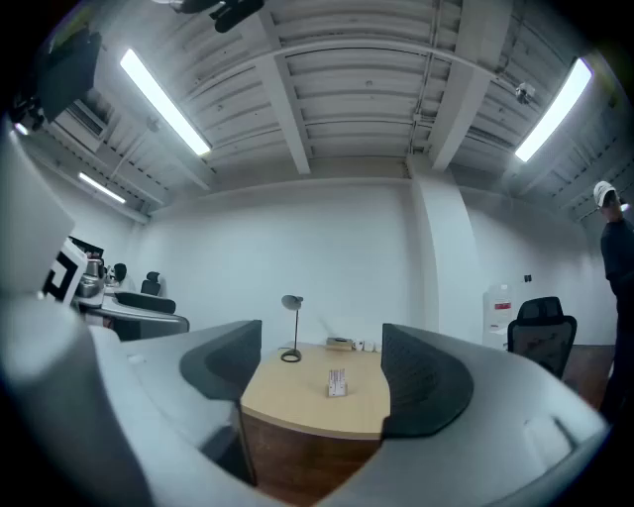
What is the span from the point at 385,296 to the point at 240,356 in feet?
4.901

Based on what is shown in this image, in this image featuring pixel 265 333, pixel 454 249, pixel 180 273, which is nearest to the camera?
pixel 454 249

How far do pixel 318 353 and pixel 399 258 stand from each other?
115.6 centimetres

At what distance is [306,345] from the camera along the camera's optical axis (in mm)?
1270

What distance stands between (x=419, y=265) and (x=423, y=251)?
6.11 inches

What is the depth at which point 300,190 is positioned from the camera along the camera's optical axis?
6.051 ft

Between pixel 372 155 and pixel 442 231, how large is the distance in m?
1.253

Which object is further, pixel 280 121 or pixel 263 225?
pixel 263 225

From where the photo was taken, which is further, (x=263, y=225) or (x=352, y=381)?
(x=263, y=225)

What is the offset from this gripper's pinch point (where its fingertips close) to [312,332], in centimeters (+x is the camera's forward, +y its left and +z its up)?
(125.7, 4.5, -73.8)

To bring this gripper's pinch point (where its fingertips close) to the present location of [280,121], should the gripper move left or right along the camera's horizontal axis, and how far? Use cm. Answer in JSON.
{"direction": "left", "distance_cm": 33.4}

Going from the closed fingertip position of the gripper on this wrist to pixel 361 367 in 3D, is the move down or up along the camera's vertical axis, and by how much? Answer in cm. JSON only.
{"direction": "down", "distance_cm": 71.3}

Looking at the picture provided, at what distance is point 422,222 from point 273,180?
6.119ft

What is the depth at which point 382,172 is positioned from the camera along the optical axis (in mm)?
1609

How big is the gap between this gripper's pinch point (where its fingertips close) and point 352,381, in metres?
0.881

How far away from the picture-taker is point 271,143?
5.429ft

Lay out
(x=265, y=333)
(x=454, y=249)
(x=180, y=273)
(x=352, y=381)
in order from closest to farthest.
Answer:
(x=352, y=381), (x=454, y=249), (x=265, y=333), (x=180, y=273)

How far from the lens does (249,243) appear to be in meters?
1.772

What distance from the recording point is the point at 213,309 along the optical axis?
162.5cm

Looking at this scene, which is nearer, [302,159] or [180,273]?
[302,159]

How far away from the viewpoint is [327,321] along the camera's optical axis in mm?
1370

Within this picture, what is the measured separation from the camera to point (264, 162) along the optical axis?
1.978 metres

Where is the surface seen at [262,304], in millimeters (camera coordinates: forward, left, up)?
(1531, 609, -579)

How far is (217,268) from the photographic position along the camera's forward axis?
1769mm

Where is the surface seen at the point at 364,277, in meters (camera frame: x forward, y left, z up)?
(1.419, -0.451, -0.258)

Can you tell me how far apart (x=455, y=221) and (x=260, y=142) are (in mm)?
2437

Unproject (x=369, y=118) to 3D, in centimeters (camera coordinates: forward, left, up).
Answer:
(122.4, -54.8, 140.3)
